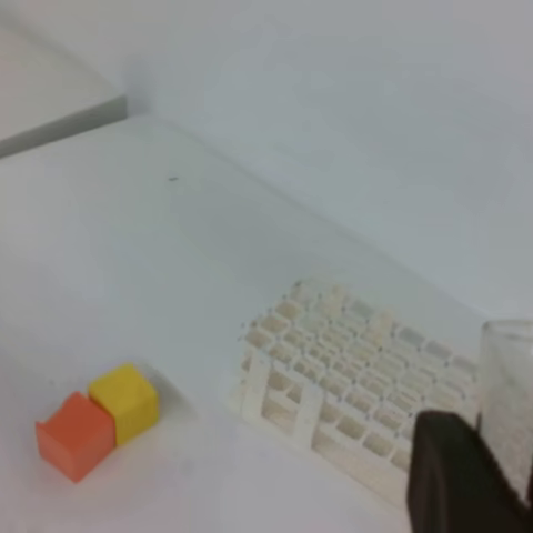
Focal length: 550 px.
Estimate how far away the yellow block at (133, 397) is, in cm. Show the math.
Real size ≈ 3.9 cm
Opposite edges: (108, 412), (152, 387)
Size in the image = √((152 − 108)² + (412 − 387)²) = 51 px
Depth = focal length × real size ÷ size in the image = 550 × 3.9 ÷ 51 = 42.1 cm
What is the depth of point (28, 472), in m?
0.416
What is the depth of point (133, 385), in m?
0.443
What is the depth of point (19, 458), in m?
0.426
